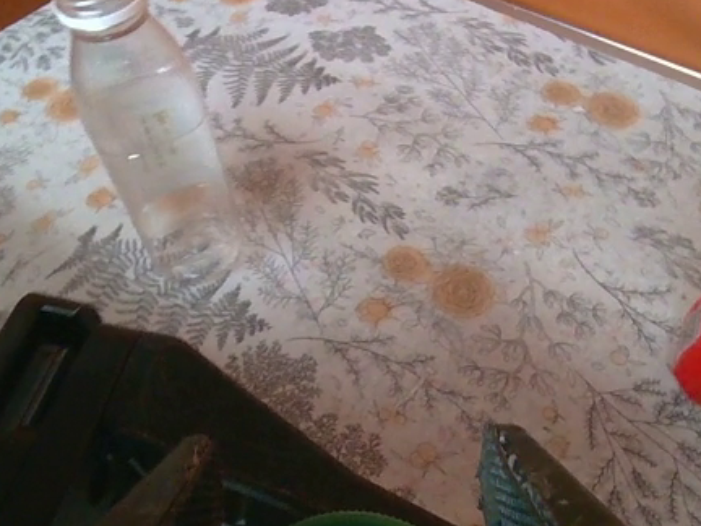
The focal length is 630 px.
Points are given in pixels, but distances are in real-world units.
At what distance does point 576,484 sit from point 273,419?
59mm

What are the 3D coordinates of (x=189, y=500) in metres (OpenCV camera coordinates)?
(-0.020, 0.029, 0.078)

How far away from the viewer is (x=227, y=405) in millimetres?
115

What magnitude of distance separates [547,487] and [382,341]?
11.99 inches

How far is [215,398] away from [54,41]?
56.7 centimetres

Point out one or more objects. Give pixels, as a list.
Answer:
- clear bottle (146, 132)

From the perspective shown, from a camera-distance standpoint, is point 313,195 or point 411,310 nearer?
point 411,310

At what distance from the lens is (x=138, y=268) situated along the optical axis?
0.415 meters

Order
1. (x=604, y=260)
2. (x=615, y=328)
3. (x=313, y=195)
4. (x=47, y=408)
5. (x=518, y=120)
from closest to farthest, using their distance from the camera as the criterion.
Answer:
1. (x=47, y=408)
2. (x=615, y=328)
3. (x=604, y=260)
4. (x=313, y=195)
5. (x=518, y=120)

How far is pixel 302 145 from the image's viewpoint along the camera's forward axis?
47.4 centimetres

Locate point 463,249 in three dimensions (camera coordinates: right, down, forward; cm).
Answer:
(7.3, -0.9, 41.2)

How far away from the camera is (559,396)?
350mm

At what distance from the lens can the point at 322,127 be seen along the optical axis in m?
0.484

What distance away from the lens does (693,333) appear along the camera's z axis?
0.333 meters

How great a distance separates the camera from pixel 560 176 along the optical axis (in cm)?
44.3

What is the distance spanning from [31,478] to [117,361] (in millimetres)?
24

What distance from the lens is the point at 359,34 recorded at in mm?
549
